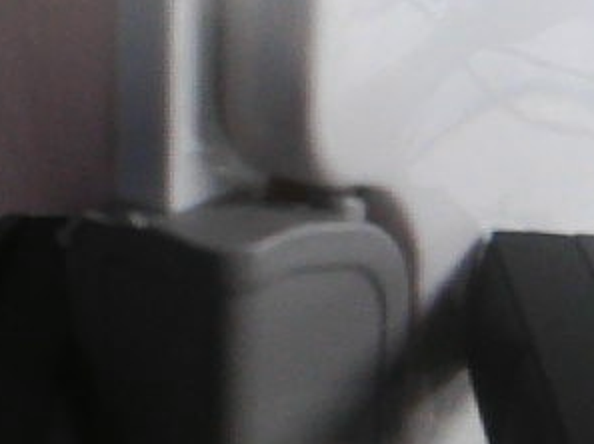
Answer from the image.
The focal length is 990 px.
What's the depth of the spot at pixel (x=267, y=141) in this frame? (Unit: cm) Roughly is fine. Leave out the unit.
9

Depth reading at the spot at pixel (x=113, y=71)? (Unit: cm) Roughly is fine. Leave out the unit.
9

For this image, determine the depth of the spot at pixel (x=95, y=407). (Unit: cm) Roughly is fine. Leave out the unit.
10

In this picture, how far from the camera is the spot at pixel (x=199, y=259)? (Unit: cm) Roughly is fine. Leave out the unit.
8

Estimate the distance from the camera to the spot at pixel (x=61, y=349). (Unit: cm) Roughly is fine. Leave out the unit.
9

